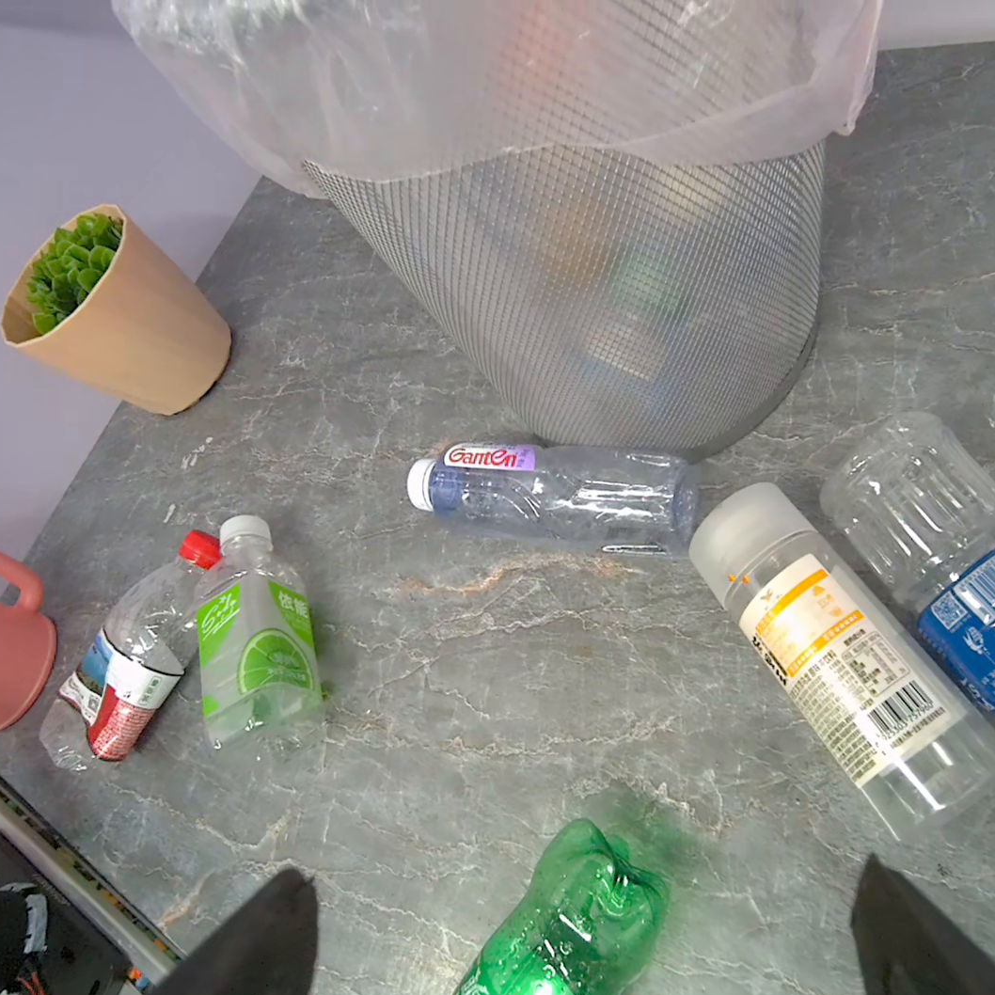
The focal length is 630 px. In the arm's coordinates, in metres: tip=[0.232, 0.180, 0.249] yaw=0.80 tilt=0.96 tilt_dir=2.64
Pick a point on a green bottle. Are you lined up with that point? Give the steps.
Green bottle: pixel (546, 981)
Going straight down, the gripper lands at: (757, 877)
Gap right in the picture ≈ -0.083 m
Gap up in the picture ≈ -0.036 m
Picture right, in the arm's axes = (cos(yaw), sin(yaw)) = (cos(0.80), sin(0.80)) = (0.697, 0.717)
Picture up, in the arm's axes = (-sin(yaw), cos(yaw)) = (-0.717, 0.697)
Move = gap right × picture right + gap up × picture up = -0.083 × (0.697, 0.717) + (-0.036) × (-0.717, 0.697) = (-0.032, -0.085) m
Goal = tip + move = (0.232, 0.180) + (-0.032, -0.085) = (0.200, 0.095) m
Length of the move = √((-0.032)² + (-0.085)²) = 0.091 m
Lined up (within 0.02 m)? 0.091 ≥ 0.02, so no
